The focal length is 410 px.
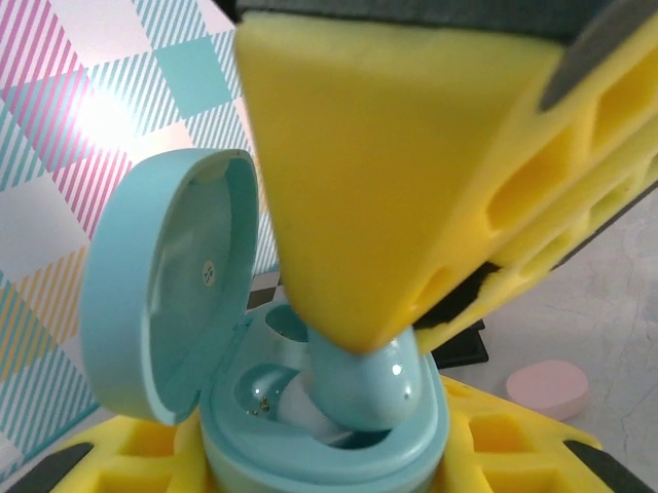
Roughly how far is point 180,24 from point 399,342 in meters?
0.59

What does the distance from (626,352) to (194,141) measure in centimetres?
53.9

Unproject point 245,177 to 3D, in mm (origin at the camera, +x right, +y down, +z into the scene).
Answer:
(-16, -15, 83)

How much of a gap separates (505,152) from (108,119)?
1.760 ft

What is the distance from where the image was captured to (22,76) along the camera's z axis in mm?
412

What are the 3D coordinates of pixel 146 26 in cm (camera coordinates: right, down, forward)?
(-21.7, -27.3, 49.2)

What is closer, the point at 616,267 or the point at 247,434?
the point at 247,434

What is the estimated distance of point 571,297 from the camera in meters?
0.41

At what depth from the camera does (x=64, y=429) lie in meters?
0.47

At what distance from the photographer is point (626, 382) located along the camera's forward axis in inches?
12.42

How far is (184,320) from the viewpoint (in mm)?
73

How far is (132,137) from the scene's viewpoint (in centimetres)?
49.5

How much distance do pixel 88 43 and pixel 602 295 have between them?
614 mm

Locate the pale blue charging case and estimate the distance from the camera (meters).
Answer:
(308, 467), 0.049 meters

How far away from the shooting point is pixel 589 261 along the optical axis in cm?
45.1

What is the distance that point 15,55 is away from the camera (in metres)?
0.41

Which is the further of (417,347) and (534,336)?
(534,336)

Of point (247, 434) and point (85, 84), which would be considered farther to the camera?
point (85, 84)
